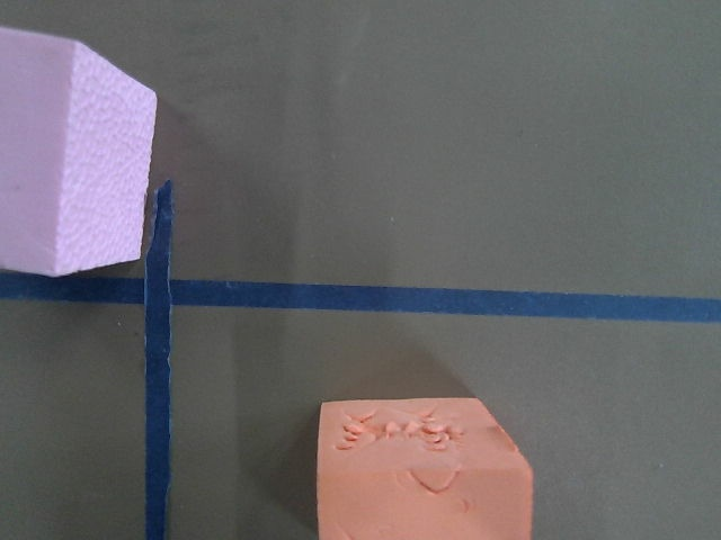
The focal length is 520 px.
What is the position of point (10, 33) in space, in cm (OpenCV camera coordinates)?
(-8.6, -5.9, 12.8)

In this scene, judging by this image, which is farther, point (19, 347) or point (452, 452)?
point (19, 347)

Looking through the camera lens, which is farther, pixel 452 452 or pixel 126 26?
pixel 126 26

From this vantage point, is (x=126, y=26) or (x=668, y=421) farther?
(x=668, y=421)

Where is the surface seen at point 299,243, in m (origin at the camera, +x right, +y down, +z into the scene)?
(-0.023, -0.011, 0.196)

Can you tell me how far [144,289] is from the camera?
19.4 cm

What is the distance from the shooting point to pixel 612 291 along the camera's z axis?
0.205m

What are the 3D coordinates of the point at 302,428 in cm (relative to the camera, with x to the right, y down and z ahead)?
(-2.3, 6.0, 20.4)

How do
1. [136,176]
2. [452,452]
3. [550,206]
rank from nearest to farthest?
[452,452]
[136,176]
[550,206]

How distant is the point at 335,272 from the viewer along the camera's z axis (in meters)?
0.198

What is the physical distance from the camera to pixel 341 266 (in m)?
0.198

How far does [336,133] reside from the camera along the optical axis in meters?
0.193

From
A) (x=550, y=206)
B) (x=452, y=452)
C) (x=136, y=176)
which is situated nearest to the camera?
(x=452, y=452)

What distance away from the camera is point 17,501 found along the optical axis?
0.656 feet

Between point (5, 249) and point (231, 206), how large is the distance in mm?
76

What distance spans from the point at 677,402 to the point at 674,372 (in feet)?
0.041

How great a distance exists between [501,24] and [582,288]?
104 mm

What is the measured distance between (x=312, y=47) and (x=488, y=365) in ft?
0.447

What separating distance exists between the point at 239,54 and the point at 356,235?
0.077 m

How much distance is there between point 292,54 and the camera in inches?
7.43

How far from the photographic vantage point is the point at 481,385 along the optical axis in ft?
0.676

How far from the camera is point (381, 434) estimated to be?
0.562 feet

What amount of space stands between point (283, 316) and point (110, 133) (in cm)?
8.5
